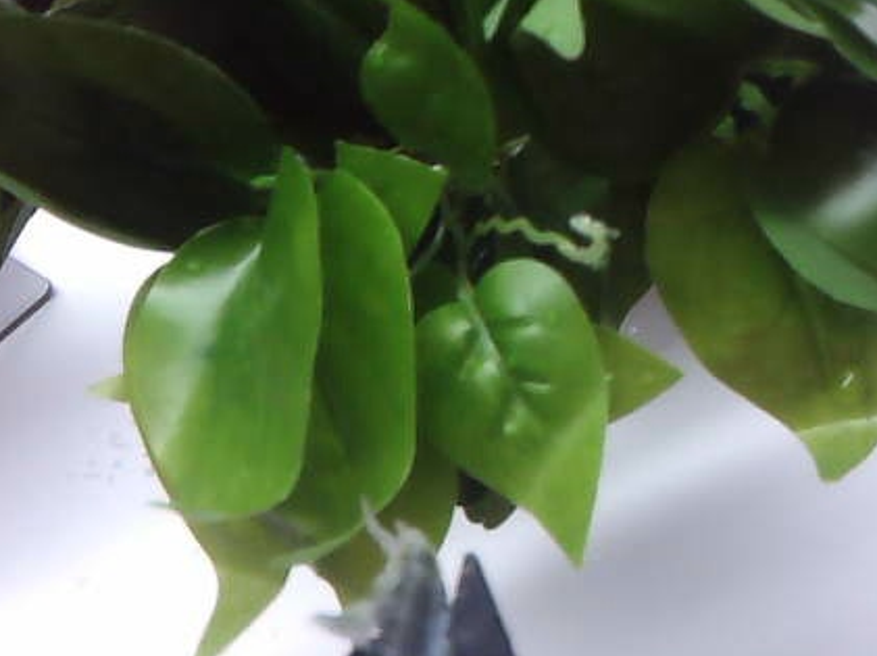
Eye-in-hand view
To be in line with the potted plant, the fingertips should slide 5 cm right.
